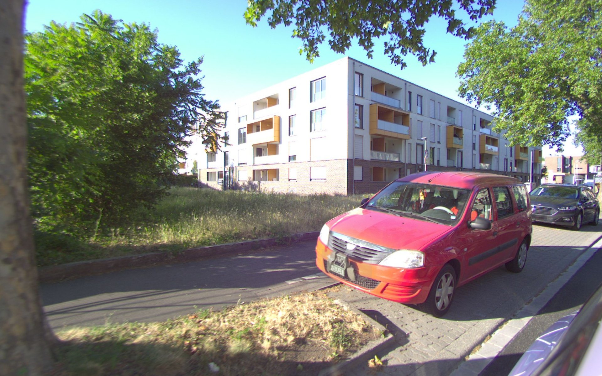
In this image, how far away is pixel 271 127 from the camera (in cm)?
3995

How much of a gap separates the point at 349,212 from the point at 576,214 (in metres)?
9.93

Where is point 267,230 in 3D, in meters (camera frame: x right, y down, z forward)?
(-0.69, 1.05, 7.34)

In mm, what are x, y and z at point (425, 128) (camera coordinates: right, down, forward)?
(15964, -6710, 38638)

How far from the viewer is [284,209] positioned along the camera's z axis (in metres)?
10.5

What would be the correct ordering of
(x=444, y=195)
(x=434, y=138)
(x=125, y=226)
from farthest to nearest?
(x=434, y=138) > (x=125, y=226) > (x=444, y=195)

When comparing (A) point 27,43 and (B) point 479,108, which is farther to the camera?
(B) point 479,108

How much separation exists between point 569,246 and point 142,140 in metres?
11.0

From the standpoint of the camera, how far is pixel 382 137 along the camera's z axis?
33871 millimetres

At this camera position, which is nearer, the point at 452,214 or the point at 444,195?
the point at 452,214

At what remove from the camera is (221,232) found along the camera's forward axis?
7.01m

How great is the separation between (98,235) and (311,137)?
90.5 ft

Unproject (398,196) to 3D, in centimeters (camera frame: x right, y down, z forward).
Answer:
(184, 21, 563)

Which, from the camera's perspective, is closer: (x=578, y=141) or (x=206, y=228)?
(x=206, y=228)

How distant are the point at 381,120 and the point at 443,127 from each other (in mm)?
15360

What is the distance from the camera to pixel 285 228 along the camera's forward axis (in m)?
7.71

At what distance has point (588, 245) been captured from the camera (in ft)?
25.0

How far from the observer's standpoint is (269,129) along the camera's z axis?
37432 mm

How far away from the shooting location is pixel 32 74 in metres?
1.68

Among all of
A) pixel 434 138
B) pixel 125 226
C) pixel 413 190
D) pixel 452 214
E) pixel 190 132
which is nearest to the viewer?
pixel 452 214

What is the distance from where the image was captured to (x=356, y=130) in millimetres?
29922

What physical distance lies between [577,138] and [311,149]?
2248 inches

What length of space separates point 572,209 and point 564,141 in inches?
901
